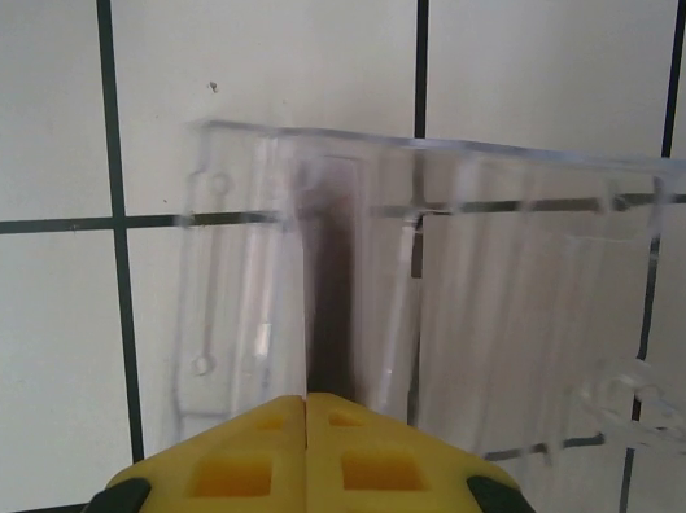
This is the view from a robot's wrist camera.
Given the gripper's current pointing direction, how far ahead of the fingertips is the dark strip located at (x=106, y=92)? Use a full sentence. Only counting the approach direction, the dark strip located at (x=106, y=92) is forward of the fingertip plane by 8.9 centimetres.
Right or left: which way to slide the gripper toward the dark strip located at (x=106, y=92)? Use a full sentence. Compared with the jaws, the dark strip located at (x=106, y=92) is off to the left.
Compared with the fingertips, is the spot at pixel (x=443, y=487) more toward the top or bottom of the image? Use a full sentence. The spot at pixel (x=443, y=487) is nearer the bottom of the image than the fingertips.
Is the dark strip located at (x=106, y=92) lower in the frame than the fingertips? No.
